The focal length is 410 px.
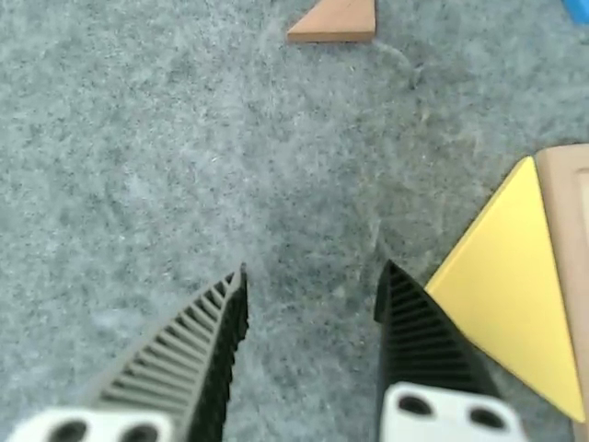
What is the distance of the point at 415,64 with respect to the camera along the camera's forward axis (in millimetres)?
154

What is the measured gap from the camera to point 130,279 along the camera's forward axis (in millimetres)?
168

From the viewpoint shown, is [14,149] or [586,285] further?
[14,149]

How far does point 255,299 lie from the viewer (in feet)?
0.522

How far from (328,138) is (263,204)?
35 millimetres

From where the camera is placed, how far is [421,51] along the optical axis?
0.154 metres

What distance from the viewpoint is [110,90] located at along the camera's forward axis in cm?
17.5

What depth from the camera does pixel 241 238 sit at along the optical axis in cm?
16.1

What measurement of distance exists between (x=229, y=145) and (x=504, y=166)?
0.336 feet

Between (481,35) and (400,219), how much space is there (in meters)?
0.073

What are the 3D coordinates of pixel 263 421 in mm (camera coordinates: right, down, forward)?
(-11, 74, 156)

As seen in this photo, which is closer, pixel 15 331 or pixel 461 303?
pixel 461 303

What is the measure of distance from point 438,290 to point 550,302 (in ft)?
0.121

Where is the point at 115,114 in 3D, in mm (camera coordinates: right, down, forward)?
(-74, -46, 174)

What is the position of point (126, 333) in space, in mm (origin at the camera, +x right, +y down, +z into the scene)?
(-67, 44, 166)

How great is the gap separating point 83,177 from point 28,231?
0.033 meters

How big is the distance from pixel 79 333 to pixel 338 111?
0.136 metres

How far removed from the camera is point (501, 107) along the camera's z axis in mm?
150

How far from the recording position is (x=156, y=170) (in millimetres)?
170

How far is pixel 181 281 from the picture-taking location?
0.541 feet
